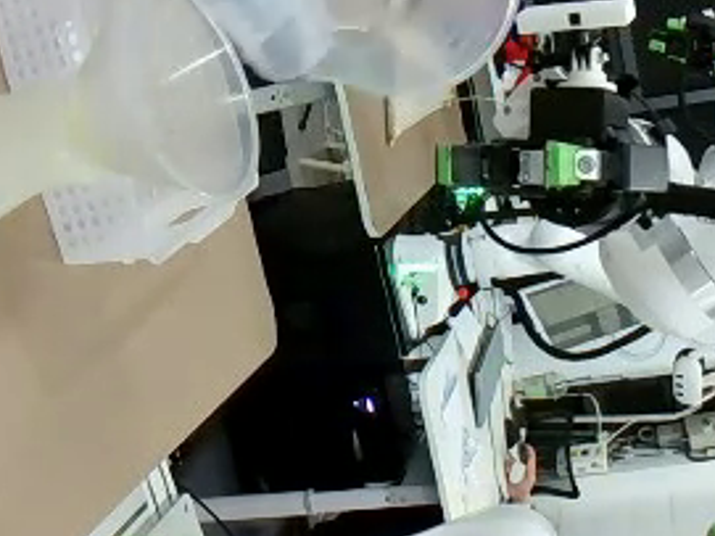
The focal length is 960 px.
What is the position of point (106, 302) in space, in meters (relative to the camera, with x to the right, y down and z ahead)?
(-0.184, 0.024, 0.684)

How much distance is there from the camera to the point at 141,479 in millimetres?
681

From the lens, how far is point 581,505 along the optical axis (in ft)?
14.917

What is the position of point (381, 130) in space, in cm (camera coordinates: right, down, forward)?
(4.7, -28.5, 196.9)

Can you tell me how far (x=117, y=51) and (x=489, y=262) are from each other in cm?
159.5

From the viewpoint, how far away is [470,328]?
229.7 cm

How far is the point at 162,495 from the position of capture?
947 mm

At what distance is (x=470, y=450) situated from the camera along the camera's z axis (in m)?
2.166

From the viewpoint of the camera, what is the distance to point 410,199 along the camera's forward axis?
2.102 metres

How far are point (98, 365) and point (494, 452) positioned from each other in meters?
1.858

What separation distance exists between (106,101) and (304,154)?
9.720ft

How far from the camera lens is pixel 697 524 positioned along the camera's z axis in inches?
162.69

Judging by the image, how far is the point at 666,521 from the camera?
13.854 ft

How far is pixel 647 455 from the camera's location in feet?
15.761

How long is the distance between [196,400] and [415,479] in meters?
2.177

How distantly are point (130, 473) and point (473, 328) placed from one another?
1.726 meters

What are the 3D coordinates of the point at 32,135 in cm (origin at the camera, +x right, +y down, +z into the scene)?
(-14.2, -5.8, 40.0)

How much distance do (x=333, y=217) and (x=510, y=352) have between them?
2.752 ft
